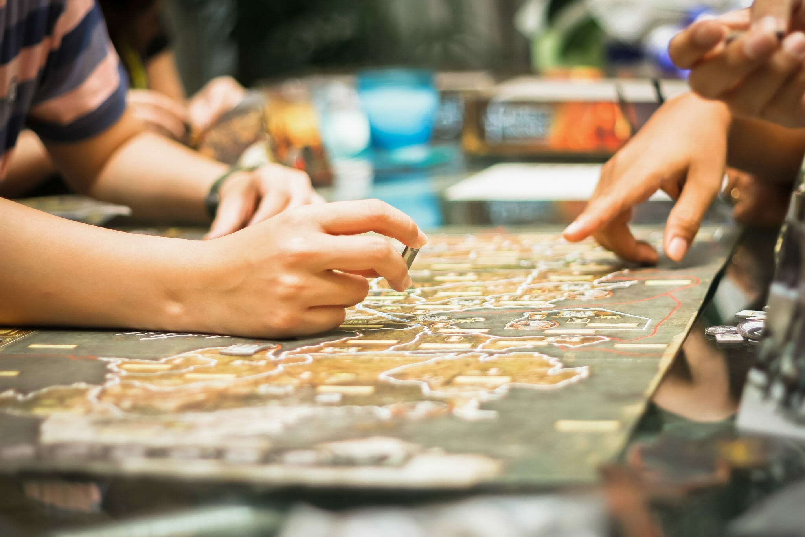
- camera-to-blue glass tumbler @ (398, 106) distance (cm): 135
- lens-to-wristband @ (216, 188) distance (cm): 102
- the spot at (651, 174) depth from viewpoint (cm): 86
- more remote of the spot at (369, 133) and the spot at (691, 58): spot at (369, 133)
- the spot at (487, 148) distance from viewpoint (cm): 139
